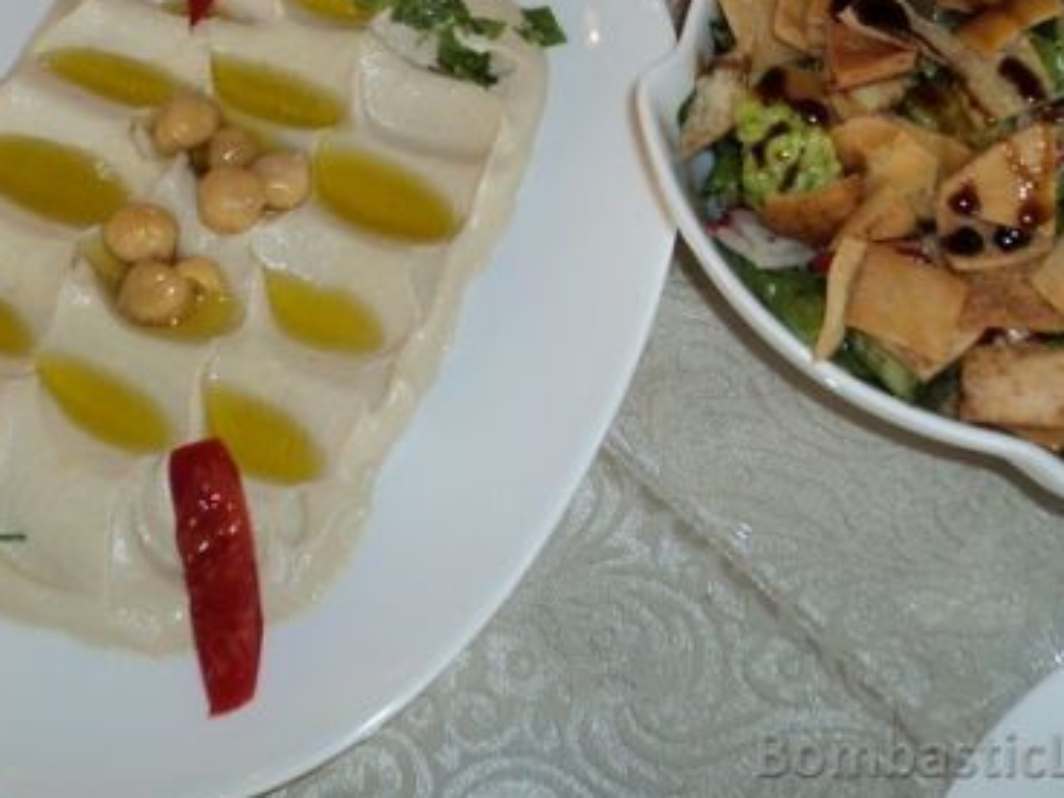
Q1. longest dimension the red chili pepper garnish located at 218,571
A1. 5.5 cm.

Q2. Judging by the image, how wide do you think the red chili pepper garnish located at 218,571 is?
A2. 1.5 cm.

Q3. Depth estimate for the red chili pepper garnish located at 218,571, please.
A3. 47.7 cm.

